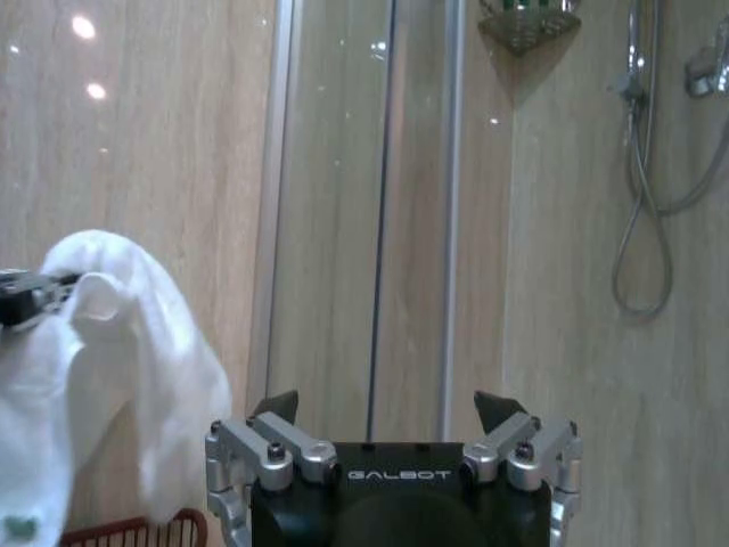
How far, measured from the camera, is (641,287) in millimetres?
986

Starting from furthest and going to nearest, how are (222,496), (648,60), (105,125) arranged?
(648,60) > (105,125) > (222,496)

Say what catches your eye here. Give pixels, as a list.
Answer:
- towel (108, 366)

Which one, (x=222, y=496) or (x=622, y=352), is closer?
(x=222, y=496)

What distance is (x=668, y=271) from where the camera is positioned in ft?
3.097

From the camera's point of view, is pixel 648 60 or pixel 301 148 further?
pixel 648 60

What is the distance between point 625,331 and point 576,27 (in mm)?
729

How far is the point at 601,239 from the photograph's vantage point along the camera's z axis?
1.074 metres

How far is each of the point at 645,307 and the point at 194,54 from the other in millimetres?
1166

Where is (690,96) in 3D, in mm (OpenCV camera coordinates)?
(810, -343, 944)

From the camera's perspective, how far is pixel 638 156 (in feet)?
3.282

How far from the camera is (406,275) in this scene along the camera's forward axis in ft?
3.474

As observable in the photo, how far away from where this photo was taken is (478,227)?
4.083 ft

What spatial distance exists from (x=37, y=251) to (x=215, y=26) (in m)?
0.449

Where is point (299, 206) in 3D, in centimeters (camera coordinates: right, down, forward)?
(-15.9, -12.1, 84.2)

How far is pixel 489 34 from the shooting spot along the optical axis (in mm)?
1275

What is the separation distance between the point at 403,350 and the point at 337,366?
13.51 inches

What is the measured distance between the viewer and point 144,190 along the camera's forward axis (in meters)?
0.690
